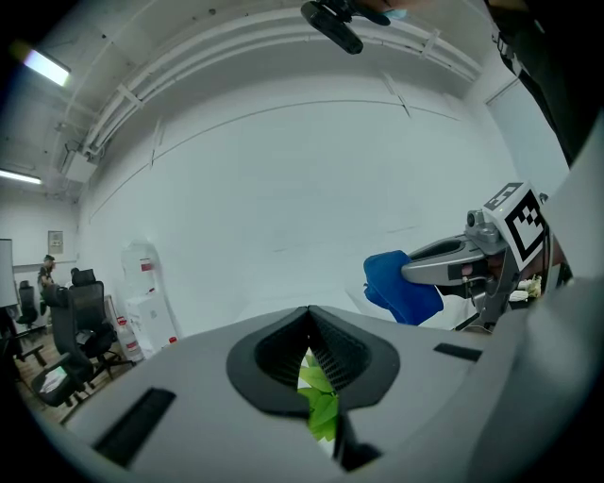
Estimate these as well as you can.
the wall seen at (311, 189) depth (from camera)	84 centimeters
the spot at pixel (196, 183) range from camera	89 centimeters
camera range to the spot at pixel (404, 153)	78 centimeters
depth to the spot at pixel (263, 245)	88 centimeters
the wall seen at (311, 189) / the spot at pixel (333, 223) distance	25 centimeters
the spot at pixel (209, 291) z-depth	92 centimeters
the spot at pixel (388, 179) depth	81 centimeters
the spot at pixel (271, 136) z-depth	84 centimeters
